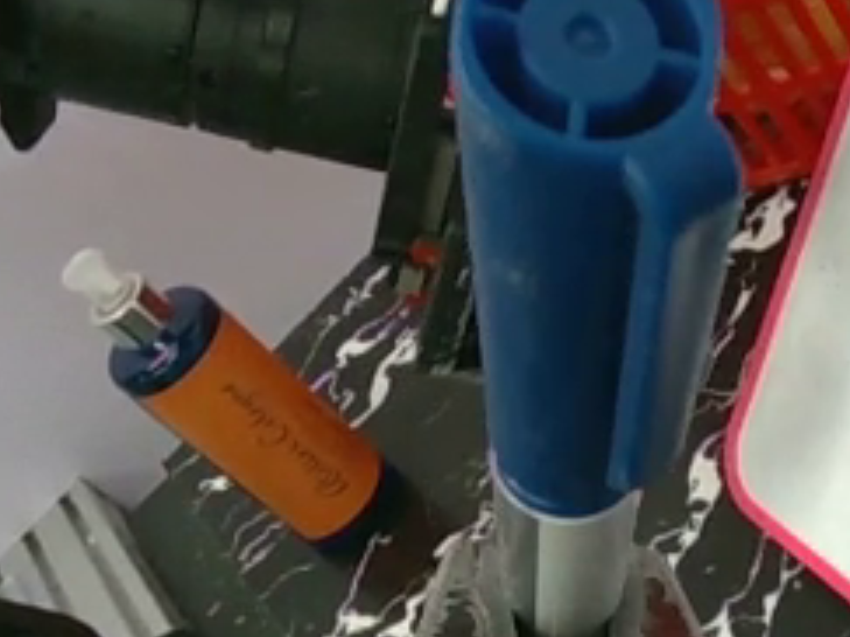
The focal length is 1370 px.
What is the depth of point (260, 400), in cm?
59.8
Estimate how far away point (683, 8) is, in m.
0.070
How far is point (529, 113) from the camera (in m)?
0.069
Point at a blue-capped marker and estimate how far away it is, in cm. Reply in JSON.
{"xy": [585, 26], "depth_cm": 6.8}
